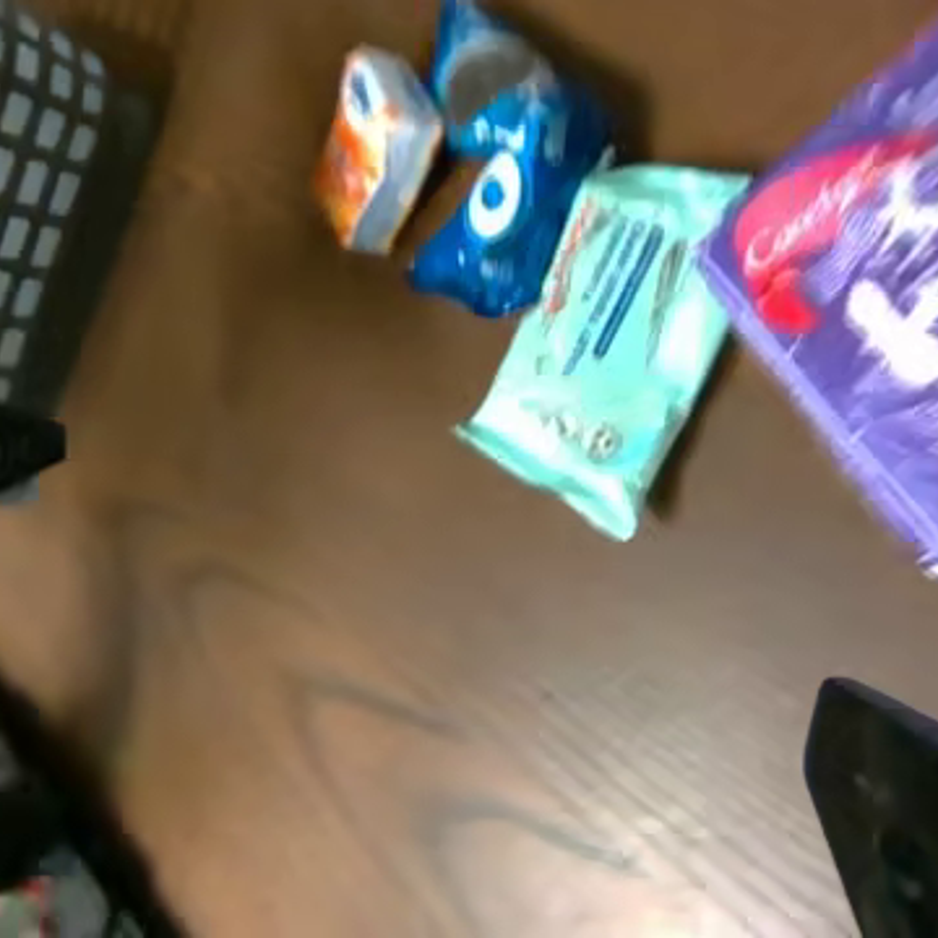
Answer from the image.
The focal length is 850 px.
### Quick one, camera's view: which side of the mint-green packet @ column 577, row 420 is farther from the gripper, right or left?
Right.

### If this image were a map with north pointing up, which of the mint-green packet @ column 577, row 420 or the blue biscuit packet @ column 525, row 121 would lie further north?
The blue biscuit packet.

